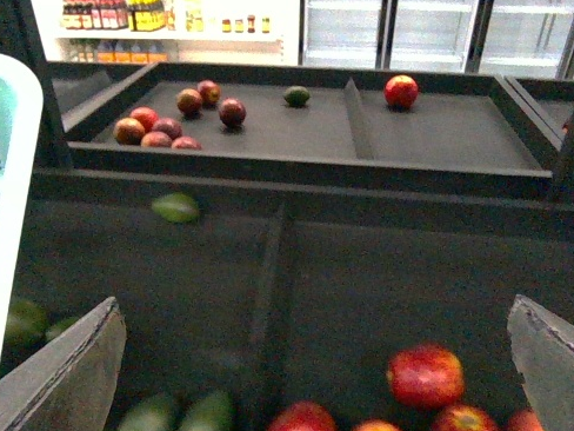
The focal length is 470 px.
[request] How much distance separates the camera from the point at [13, 136]? No need to be exact. Tell me briefly.
[reply] Maybe 0.33 m.
[request] How much distance separates the camera from the point at [258, 258]? No need to be exact. Tell me briefly.
[reply] Maybe 0.83 m.
[request] How much distance separates the camera from the point at [521, 123]? No need to be exact. Tell me briefly.
[reply] Maybe 1.05 m.
[request] How much distance separates the camera from the point at [555, 398]? No need to be exact. Tell me briefly.
[reply] Maybe 0.09 m.
[request] How much distance separates the camera from the point at [52, 385]? No need to be exact. Tell me briefly.
[reply] Maybe 0.07 m.
[request] How much distance separates the camera from the point at [49, 366]? No need to be exact. Tell me briefly.
[reply] Maybe 0.08 m.
